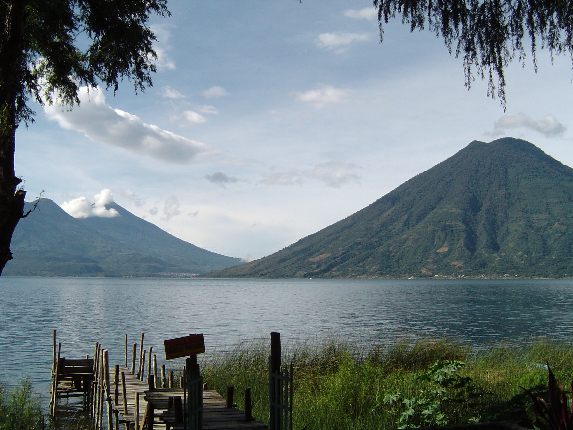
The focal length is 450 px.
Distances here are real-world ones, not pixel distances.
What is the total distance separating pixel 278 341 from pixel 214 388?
963 centimetres

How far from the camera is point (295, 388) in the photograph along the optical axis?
528 inches

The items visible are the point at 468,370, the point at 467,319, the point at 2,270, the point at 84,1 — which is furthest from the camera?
the point at 467,319

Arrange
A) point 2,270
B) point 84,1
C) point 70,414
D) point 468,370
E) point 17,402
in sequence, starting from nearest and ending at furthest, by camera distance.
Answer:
point 2,270 < point 84,1 < point 17,402 < point 468,370 < point 70,414

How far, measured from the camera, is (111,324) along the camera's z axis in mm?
41531

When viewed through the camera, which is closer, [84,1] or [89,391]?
[84,1]

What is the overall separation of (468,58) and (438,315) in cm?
4818

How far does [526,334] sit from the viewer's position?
3331 cm

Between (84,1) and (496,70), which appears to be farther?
(84,1)

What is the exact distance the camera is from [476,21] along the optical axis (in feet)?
18.2

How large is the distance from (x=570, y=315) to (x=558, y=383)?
5049 cm

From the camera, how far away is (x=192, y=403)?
525 centimetres

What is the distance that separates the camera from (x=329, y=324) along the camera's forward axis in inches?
1590

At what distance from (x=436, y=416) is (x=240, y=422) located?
3.18m

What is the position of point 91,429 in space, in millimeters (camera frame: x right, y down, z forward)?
(-5772, 6360, 13195)

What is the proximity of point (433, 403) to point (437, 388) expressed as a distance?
2.10 ft

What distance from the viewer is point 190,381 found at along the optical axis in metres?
5.17

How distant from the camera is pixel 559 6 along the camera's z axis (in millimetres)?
5168

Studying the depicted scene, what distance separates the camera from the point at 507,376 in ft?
41.7

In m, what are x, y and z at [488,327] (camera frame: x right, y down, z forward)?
(17.47, 9.73, 38.50)

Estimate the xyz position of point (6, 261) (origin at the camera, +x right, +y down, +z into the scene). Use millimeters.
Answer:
(-3482, 578, 5531)

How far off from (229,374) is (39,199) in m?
10.8

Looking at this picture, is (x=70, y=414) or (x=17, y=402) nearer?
(x=17, y=402)
